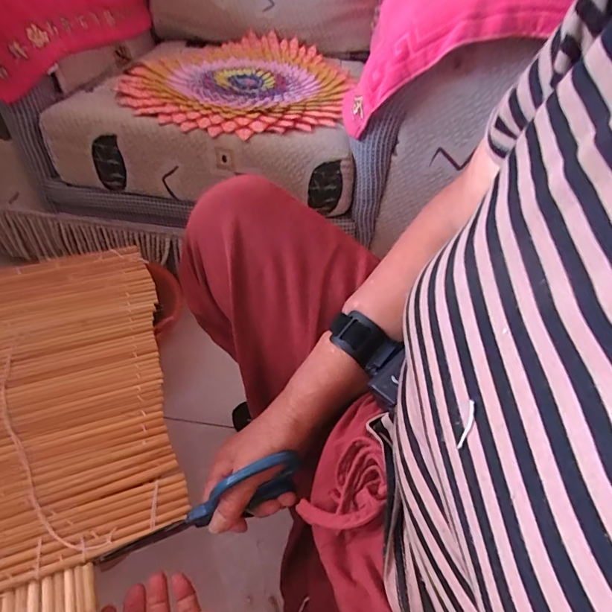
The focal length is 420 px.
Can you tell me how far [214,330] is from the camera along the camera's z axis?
46.1 cm

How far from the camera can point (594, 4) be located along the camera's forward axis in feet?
0.644

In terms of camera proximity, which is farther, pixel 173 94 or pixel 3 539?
pixel 173 94

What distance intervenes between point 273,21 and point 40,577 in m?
1.053

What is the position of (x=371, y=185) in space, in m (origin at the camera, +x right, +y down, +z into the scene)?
(0.107, -0.195, 0.679)

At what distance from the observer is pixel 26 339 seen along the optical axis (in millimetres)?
489

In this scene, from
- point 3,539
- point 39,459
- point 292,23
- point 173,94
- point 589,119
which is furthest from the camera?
point 292,23

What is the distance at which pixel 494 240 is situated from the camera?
212mm

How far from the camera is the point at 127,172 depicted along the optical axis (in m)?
0.714

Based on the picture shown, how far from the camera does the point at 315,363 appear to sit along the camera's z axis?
14.40 inches

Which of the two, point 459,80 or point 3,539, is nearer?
point 3,539

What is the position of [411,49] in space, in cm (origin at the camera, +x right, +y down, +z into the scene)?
(13.4, -32.6, 53.3)

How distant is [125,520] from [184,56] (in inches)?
39.11

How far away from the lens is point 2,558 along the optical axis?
1.096ft

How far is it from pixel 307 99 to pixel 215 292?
508 millimetres

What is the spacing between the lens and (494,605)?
15.5 cm

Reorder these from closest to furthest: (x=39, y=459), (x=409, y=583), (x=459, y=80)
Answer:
1. (x=409, y=583)
2. (x=39, y=459)
3. (x=459, y=80)

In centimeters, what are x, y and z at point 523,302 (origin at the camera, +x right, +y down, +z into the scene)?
(9.6, -0.1, 18.5)

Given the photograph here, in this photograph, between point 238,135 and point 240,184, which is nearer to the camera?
point 240,184

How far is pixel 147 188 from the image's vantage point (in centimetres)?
73.2

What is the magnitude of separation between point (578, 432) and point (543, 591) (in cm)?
5.3

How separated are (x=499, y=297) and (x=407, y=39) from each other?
478mm

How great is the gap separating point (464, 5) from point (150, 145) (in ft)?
1.583
